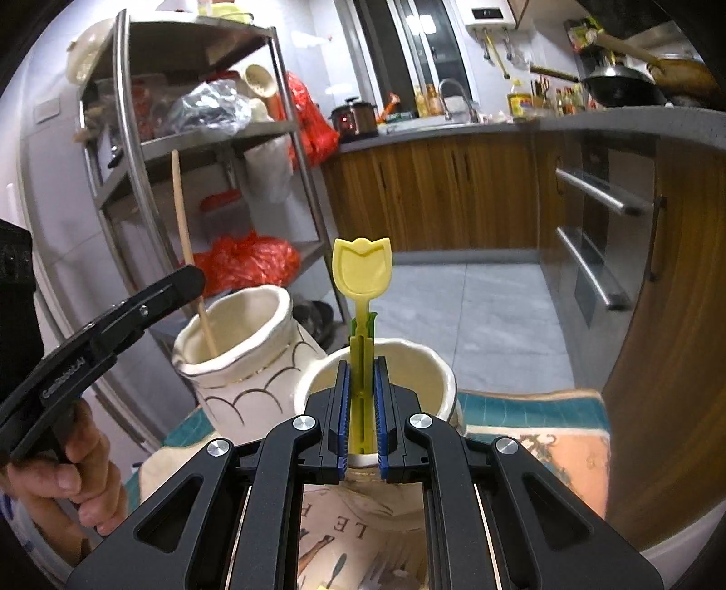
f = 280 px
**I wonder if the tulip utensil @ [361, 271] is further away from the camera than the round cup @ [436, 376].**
No

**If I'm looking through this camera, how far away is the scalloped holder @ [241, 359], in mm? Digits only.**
119

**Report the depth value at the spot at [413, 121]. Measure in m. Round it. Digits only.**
1.65

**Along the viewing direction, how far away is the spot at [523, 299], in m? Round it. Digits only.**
1.15

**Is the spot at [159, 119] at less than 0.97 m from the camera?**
Yes

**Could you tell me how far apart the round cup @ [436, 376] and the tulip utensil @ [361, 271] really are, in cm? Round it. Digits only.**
7

